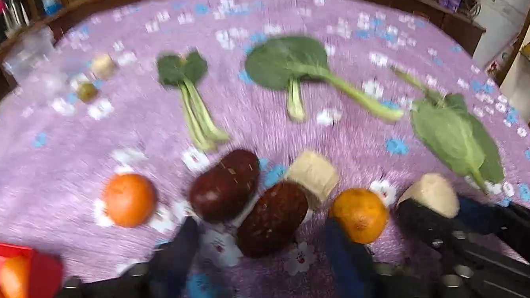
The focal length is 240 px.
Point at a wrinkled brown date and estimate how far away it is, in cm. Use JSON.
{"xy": [219, 194], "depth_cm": 12.6}
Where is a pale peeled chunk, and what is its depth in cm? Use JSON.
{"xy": [432, 191], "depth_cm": 12.1}
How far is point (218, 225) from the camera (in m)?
0.14
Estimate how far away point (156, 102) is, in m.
0.21
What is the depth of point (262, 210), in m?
0.12
